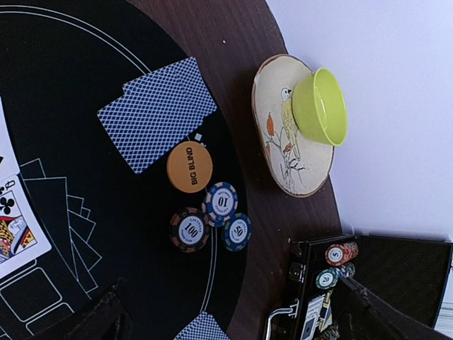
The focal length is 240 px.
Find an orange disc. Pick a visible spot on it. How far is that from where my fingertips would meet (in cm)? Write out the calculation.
Where the fingertips would meet: at (233, 296), depth ≈ 9.2 cm
Orange disc: at (189, 163), depth ≈ 22.1 cm
Ahead = object depth − fingertip depth = 22.1 − 9.2 = 12.9 cm
Right of the fingertips ≈ -3.9 cm
Down from the fingertips ≈ -5.9 cm
Straight-line distance = √(ahead² + right² + down²) = √(12.9² + (-3.9)² + (-5.9)²) = 14.7 cm
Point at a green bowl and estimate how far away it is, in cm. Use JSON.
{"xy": [324, 103], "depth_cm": 34.6}
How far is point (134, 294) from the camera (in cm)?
18.0
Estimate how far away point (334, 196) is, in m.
0.437
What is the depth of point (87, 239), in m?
0.159
